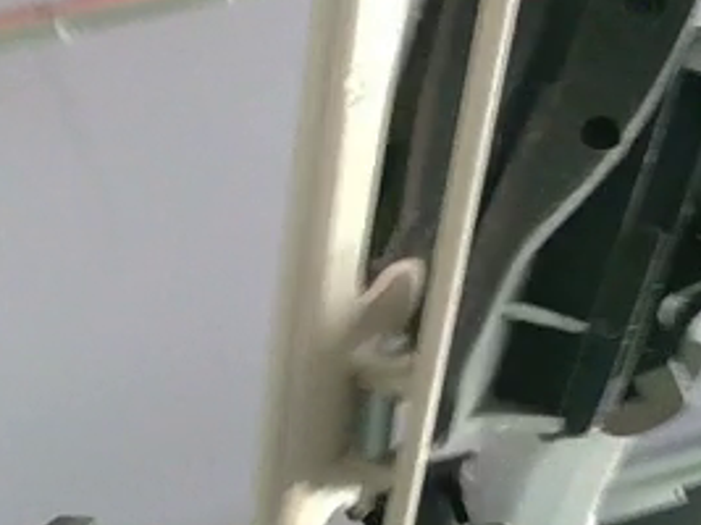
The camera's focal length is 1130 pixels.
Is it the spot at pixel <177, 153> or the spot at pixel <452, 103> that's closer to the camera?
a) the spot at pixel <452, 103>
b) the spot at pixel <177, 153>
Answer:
a
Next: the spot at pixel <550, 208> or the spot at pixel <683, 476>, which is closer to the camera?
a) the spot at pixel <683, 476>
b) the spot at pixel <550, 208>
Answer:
b
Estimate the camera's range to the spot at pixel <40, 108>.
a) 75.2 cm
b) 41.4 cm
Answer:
a
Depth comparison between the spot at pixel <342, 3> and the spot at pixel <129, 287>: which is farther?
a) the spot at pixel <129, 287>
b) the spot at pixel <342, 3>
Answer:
a
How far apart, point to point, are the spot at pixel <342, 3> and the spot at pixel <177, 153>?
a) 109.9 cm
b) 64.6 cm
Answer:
b
